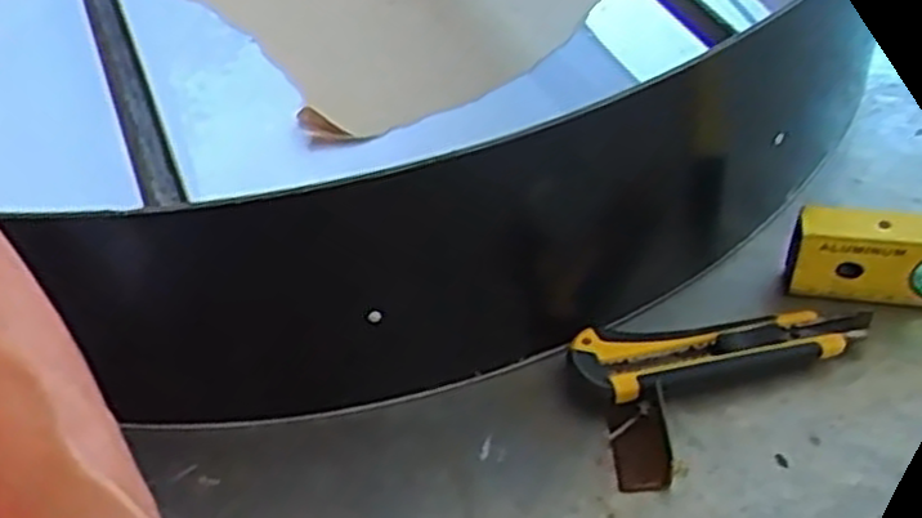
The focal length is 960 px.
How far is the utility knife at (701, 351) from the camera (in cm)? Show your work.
Opposite edges: (569, 356), (867, 334)
Actual size parallel to the image plane ≈ 15.7 cm
Apparent size = √((867 - 569)² + (356 - 334)²) = 299 px
Distance = focal length · actual size / apparent size = 960 · 15.7 / 299 = 50.4 cm
